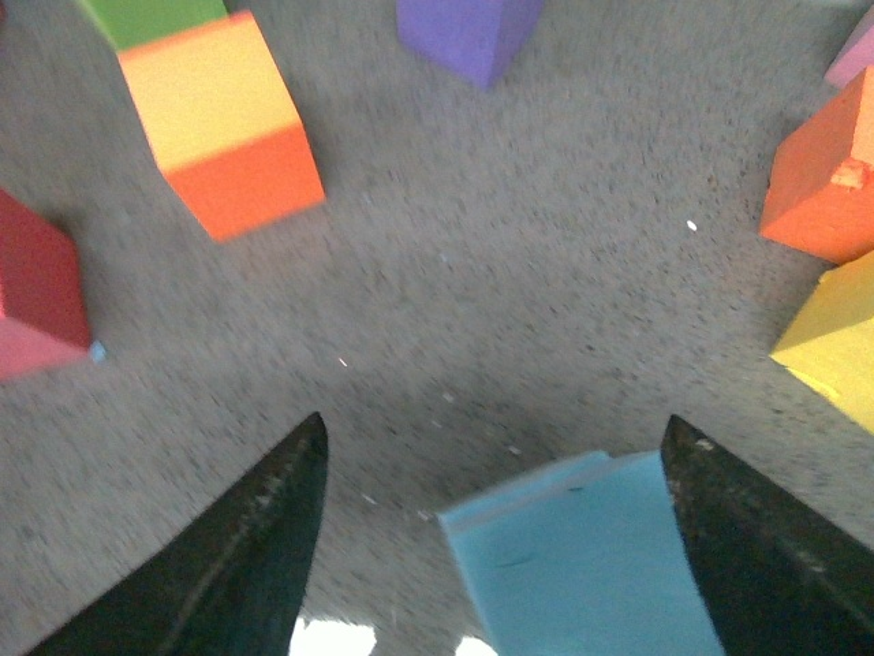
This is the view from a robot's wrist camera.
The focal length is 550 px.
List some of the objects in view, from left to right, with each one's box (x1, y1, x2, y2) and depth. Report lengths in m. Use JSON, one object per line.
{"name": "orange block", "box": [119, 11, 325, 241], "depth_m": 0.227}
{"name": "yellow block", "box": [119, 11, 300, 172], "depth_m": 0.232}
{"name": "purple block", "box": [397, 0, 544, 89], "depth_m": 0.287}
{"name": "orange block", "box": [759, 67, 874, 264], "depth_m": 0.258}
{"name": "yellow block", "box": [772, 253, 874, 433], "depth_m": 0.244}

